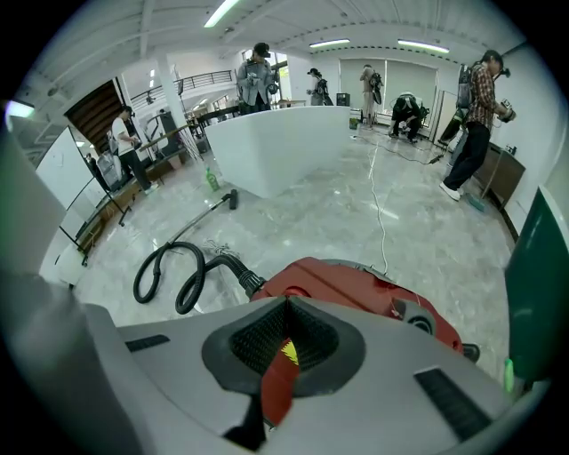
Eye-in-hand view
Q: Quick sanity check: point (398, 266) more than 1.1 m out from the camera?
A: No
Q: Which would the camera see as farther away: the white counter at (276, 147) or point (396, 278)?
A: The white counter at (276, 147) is the more distant one.
